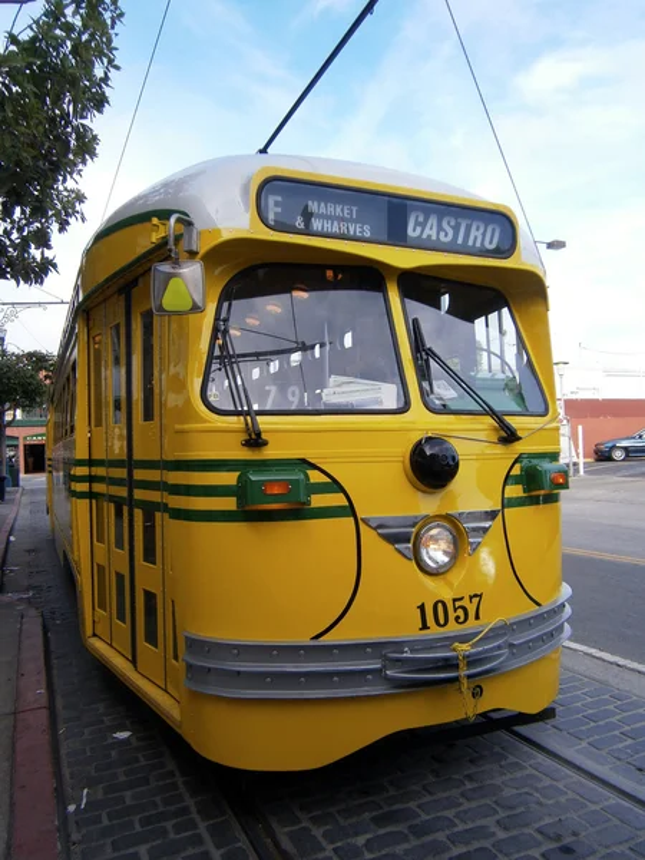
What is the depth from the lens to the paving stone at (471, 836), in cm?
311.9
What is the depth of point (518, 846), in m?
3.047
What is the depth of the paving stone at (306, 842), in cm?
309.4
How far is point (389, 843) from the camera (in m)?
3.094
